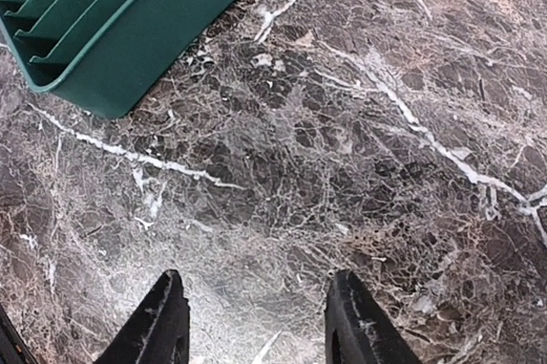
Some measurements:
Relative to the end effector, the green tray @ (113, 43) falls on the left.
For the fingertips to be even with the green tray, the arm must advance 0.179 m.
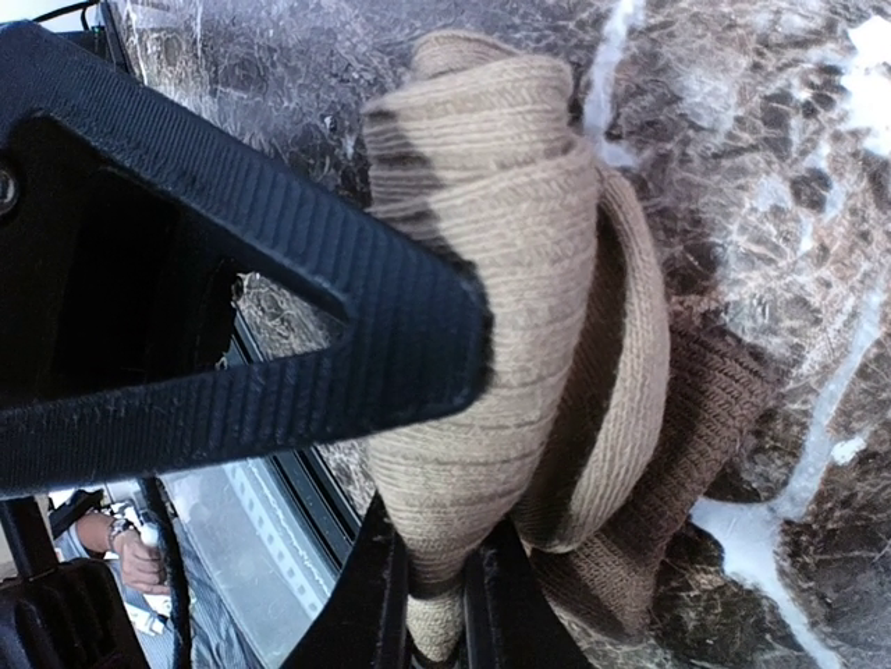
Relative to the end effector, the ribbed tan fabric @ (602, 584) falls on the right.
